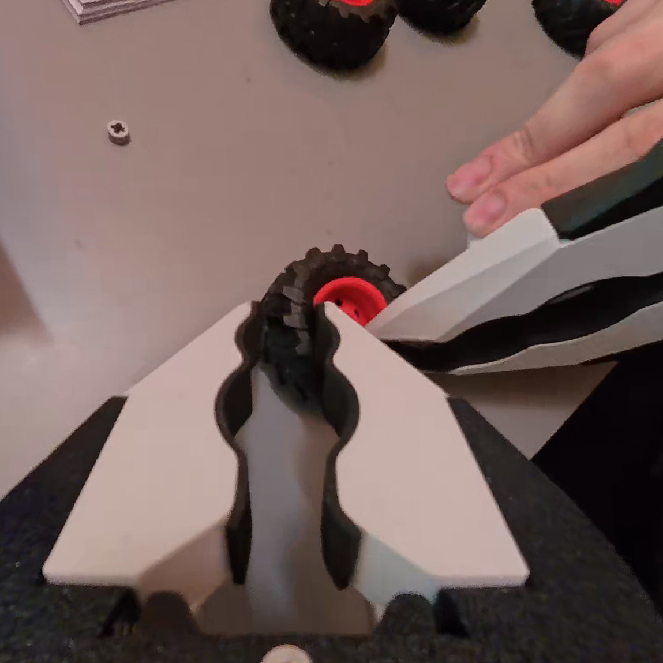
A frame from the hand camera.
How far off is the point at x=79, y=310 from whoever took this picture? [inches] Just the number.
5.8
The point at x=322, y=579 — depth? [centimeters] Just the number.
15.3
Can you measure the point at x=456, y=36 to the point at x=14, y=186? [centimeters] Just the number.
23.4
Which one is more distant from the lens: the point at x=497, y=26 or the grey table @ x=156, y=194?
point at x=497, y=26
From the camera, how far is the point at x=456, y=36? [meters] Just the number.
0.266
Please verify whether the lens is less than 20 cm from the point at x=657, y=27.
yes
